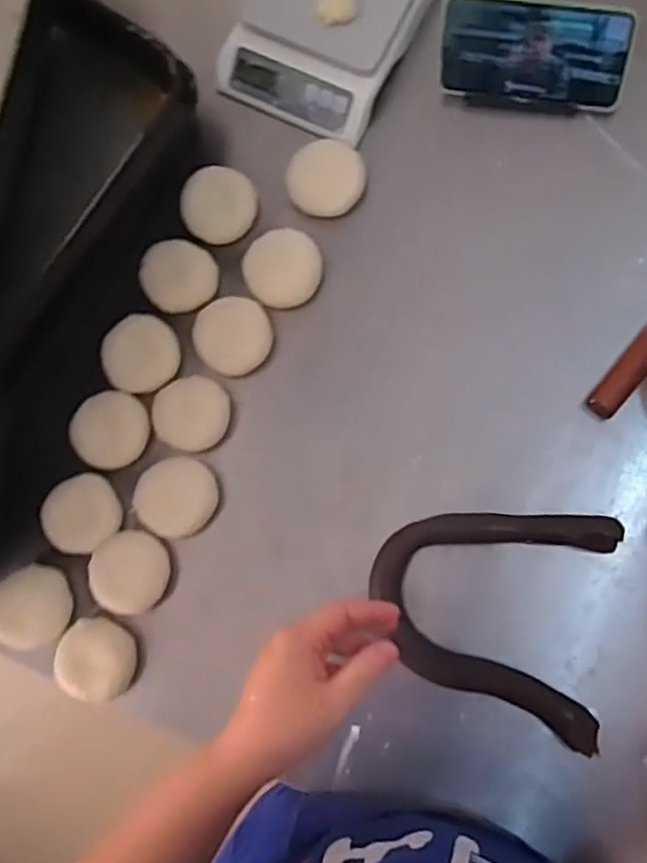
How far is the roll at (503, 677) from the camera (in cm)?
57.0
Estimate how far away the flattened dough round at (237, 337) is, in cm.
61.7
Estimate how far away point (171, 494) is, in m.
0.59
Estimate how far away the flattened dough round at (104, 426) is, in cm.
61.6
